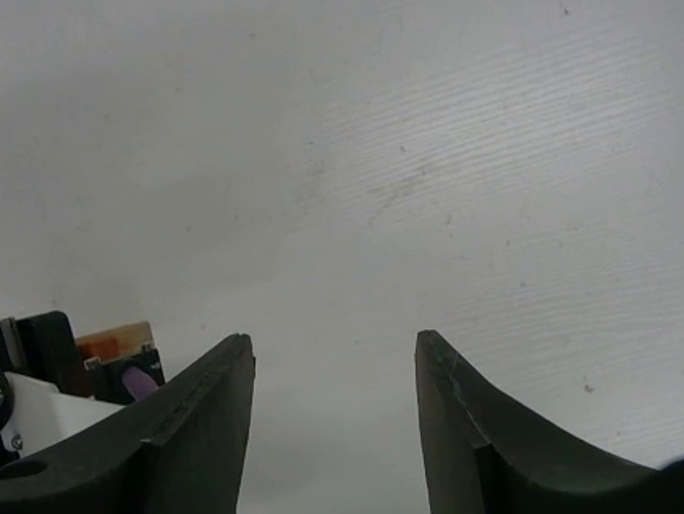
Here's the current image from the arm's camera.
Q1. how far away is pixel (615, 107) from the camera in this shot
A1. 37.7 cm.

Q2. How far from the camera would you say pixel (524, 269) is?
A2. 38.3 cm.

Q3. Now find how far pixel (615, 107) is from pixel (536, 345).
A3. 15.0 cm.

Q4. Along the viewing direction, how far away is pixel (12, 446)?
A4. 22.1 cm.

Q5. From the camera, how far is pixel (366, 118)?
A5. 39.8 cm.

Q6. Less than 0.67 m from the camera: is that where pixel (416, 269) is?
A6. Yes.

